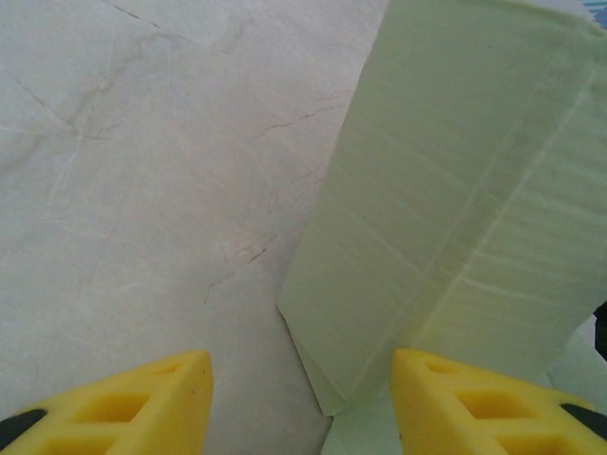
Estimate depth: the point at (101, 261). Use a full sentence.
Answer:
From the lens, the point at (101, 261) is about 10.5 cm away.
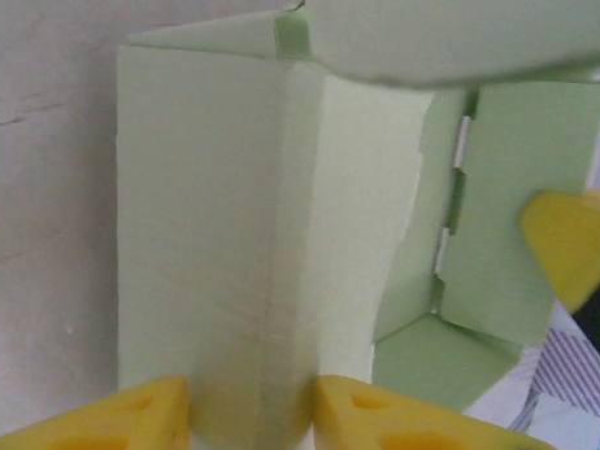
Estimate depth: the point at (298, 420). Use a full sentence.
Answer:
From the lens, the point at (298, 420) is about 8.9 cm away.
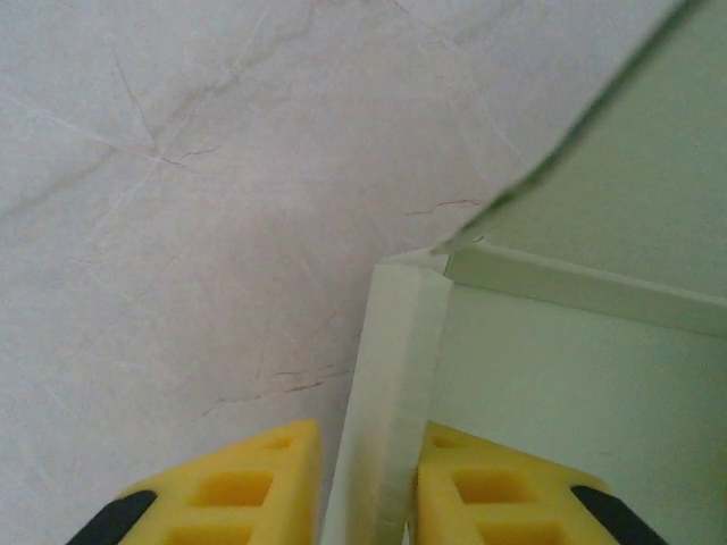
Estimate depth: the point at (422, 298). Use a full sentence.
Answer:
From the lens, the point at (422, 298) is about 6.3 cm away.
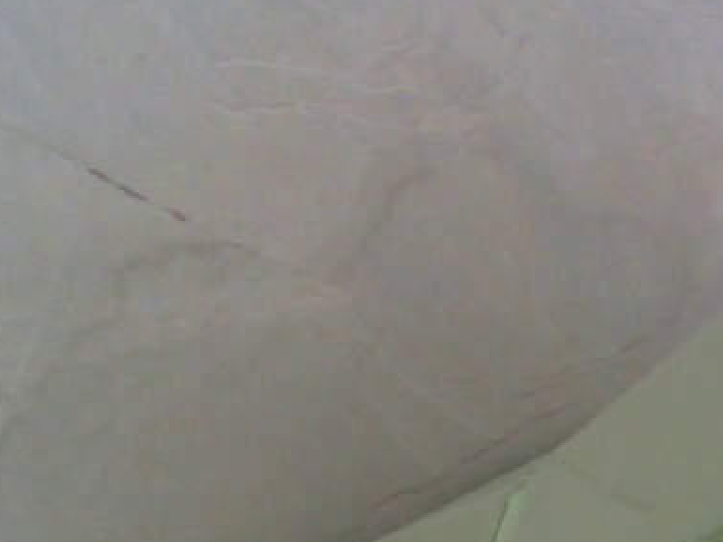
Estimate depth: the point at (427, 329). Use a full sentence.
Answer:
From the lens, the point at (427, 329) is about 15.8 cm away.
